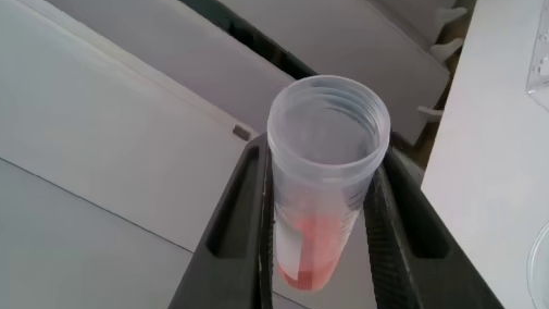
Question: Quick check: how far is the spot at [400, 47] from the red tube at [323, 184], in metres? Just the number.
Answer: 1.7

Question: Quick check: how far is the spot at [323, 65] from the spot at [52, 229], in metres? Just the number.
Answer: 1.1

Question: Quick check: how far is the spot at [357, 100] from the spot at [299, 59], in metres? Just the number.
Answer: 1.4

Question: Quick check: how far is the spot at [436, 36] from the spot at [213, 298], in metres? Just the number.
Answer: 2.3

